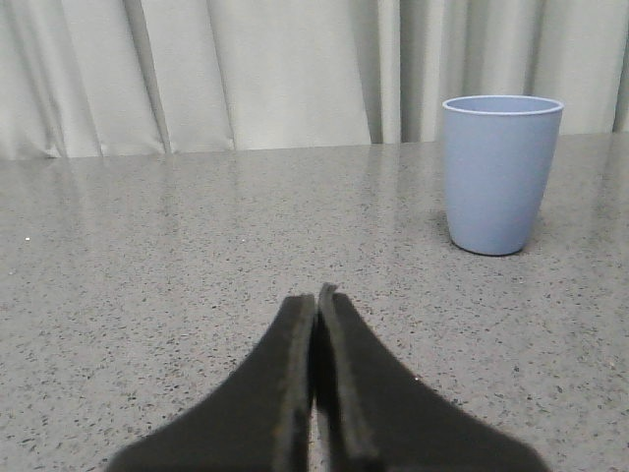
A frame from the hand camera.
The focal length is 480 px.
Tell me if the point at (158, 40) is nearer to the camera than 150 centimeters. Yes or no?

Yes

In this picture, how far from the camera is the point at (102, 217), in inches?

Close to 17.9 inches.

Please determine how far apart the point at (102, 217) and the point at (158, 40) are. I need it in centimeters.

Estimated: 27.1 centimeters.

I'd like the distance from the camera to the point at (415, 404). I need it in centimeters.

Approximately 7.1 centimeters.

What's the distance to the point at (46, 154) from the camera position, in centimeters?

It's 67.2 centimeters away.

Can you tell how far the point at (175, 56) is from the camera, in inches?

It's 24.4 inches away.

